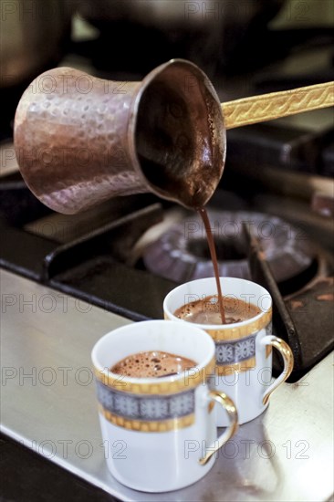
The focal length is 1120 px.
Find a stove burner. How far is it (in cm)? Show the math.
Location: (231, 247)
Endpoints: (145, 251), (311, 245)
Apparent size = sqrt((311 - 145)**2 + (251 - 245)**2) = 166 px
True size ~ 10.7 cm
Distance from the camera = focal length * true size / apparent size = 1120 * 10.7 / 166 = 72.2 cm
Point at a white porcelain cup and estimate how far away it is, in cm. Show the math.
Location: (159, 408)
Endpoints: (150, 320), (168, 490)
Apparent size = sqrt((168 - 150)**2 + (490 - 320)**2) = 171 px
True size ~ 7.0 cm
Distance from the camera = focal length * true size / apparent size = 1120 * 7.0 / 171 = 45.8 cm
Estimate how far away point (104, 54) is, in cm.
90.6
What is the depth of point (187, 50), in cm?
83.0
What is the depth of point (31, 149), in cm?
48.0
